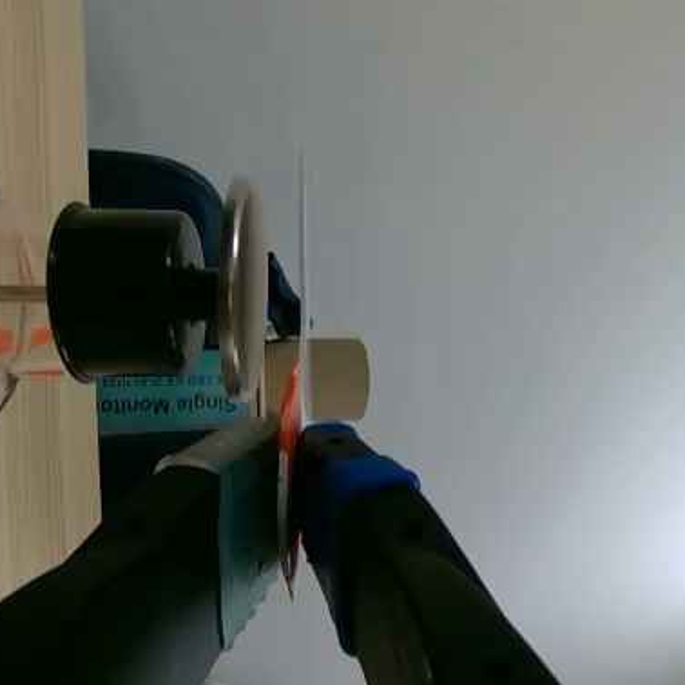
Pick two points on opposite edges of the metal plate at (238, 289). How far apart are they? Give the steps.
Physical size ≈ 4.6 cm
Edge pixels: (242, 178), (242, 401)
Size in pixels = 401 - 178 = 223 px
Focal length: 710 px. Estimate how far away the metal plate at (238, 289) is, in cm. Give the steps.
Distance = focal length * physical size / size in pixels = 710 * 4.6 / 223 = 14.6 cm
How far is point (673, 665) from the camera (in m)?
2.190
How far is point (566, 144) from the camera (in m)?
0.893
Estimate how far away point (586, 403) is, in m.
1.263
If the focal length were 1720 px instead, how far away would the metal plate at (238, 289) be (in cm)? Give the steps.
Distance = focal length * physical size / size in pixels = 1720 * 4.6 / 223 = 35.5 cm
